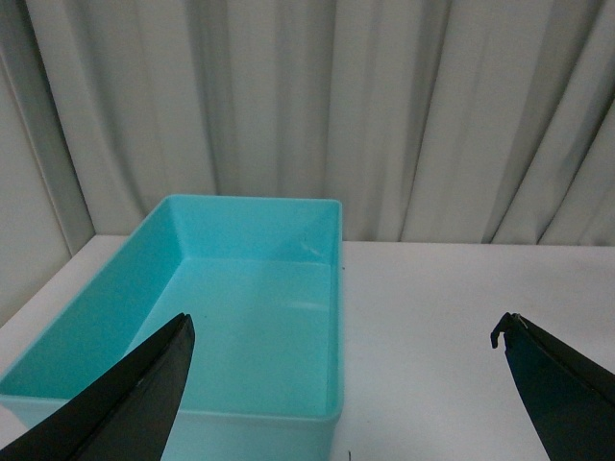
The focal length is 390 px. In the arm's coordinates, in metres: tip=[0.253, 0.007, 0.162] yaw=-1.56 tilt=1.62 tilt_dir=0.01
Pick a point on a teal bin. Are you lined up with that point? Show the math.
Teal bin: at (125, 327)
Going straight down, the gripper lands: below the image
Gap right in the image: about -0.200 m
Gap up in the image: about 0.240 m
Image right, in the arm's axes = (cos(yaw), sin(yaw)) = (cos(-1.56), sin(-1.56)) = (0.011, -1.000)
Image up, in the arm's axes = (-sin(yaw), cos(yaw)) = (1.000, 0.011)
Move = gap right * image right + gap up * image up = -0.200 * (0.011, -1.000) + 0.240 * (1.000, 0.011) = (0.238, 0.203) m
New position = tip + move = (0.253, 0.007) + (0.238, 0.203) = (0.491, 0.210) m
Distance to move = sqrt(0.238^2 + 0.203^2) = 0.313 m
Lined up (within 0.02 m)? 0.313 >= 0.02, so no
